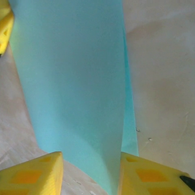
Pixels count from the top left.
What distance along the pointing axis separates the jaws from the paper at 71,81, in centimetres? 2.9 centimetres more.
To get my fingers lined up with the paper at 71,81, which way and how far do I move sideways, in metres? It comes to 0.011 metres left.
